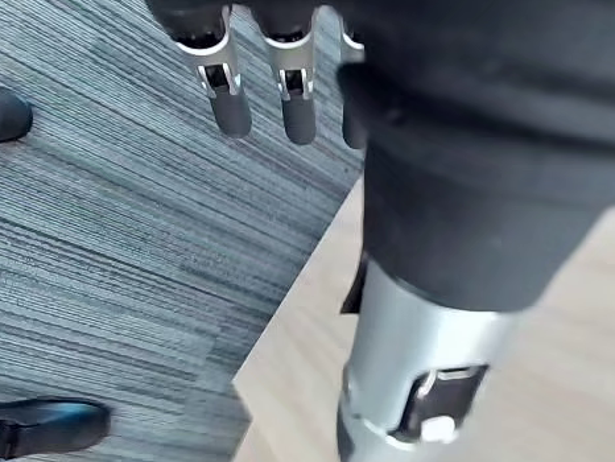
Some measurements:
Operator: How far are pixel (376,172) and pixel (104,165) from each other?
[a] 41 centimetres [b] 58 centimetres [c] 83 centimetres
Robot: b
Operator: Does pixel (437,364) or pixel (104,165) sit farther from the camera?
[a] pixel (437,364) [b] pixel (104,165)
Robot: b
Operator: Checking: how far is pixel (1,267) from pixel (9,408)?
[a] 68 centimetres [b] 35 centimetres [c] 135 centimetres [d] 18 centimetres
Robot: d
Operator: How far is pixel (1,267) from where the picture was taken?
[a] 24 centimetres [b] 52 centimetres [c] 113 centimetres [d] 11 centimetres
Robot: b
